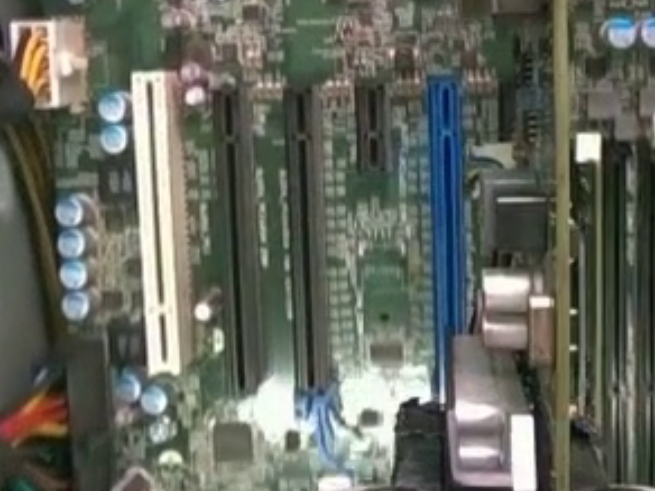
**Question:** distance from camera to the motherboard near 286,10?
**Answer:** Close to 9.9 in.

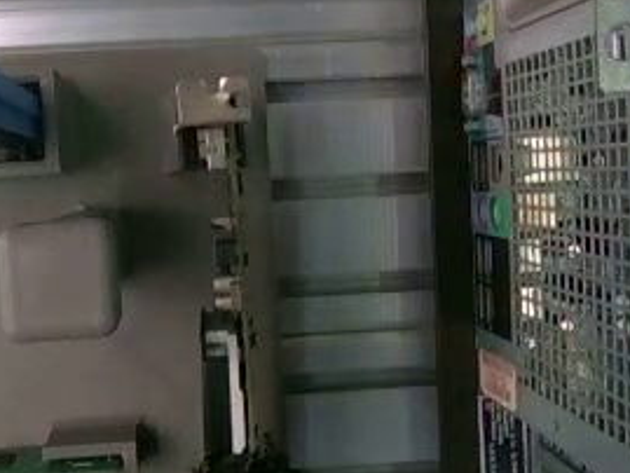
**Question:** distance from camera to the gpu near 230,307?
**Answer:** Close to 11.8 in.

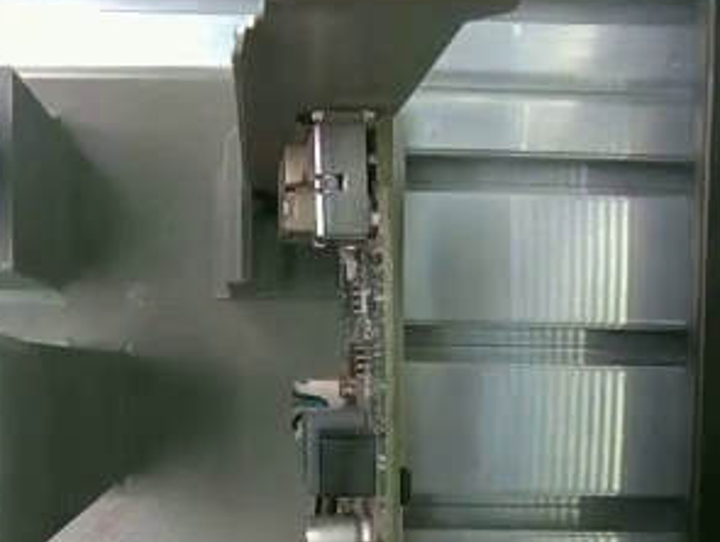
**Question:** distance from camera to the surface at 584,404?
**Answer:** Close to 9.0 in.

